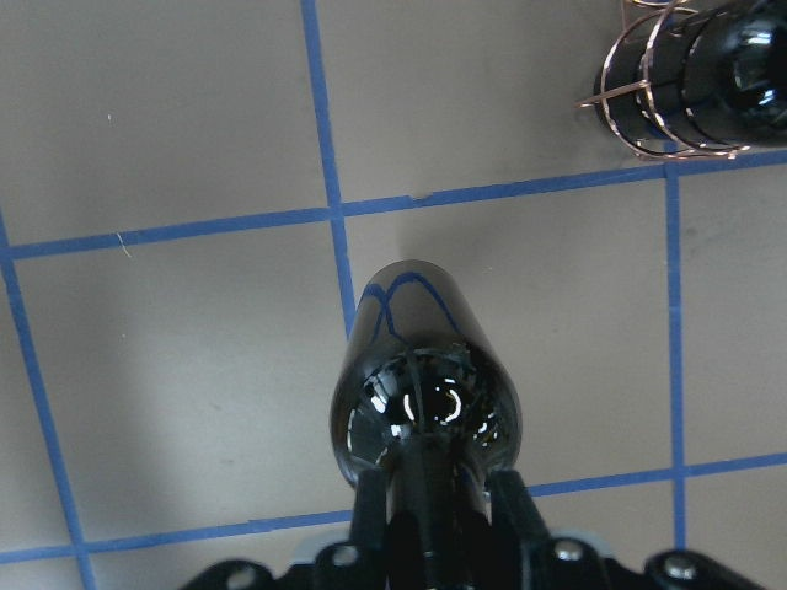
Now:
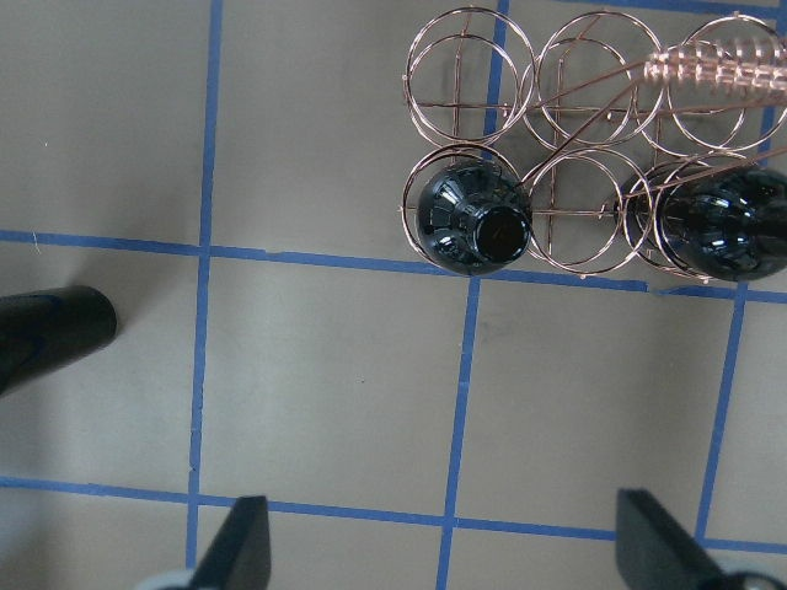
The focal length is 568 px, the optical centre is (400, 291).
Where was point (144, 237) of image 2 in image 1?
[258, 211]
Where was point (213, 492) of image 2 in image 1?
hidden
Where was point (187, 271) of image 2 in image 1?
[318, 239]
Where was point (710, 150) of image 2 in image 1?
out of view
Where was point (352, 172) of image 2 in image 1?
[502, 74]
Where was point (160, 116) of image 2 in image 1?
[250, 51]
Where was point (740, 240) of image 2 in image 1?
out of view
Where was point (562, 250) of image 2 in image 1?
hidden
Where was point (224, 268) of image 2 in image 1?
[364, 227]
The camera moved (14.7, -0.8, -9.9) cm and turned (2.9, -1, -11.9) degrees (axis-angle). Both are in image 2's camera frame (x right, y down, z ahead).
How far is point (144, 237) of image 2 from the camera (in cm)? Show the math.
In image 1: (258, 211)
Lens distortion: small
With the camera's turn undone = (258, 211) rotated by (-2.9, 1, 11.9) degrees = (286, 214)
Parallax in x = 286 - 144 = 142 px
Pixels from centre = 286 - 400 = -114 px
Depth = (focal length · move right - pixels from centre · move ahead) / parallax = (568 · 14.7 - (-114) · (-9.9)) / 142 = (8349.6 - 1128.6) / 142 = 7221 / 142 = 50.9 cm
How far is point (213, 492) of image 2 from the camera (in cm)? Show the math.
In image 1: hidden, so can't triangulate
Depth by eye ≈ 54.0 cm
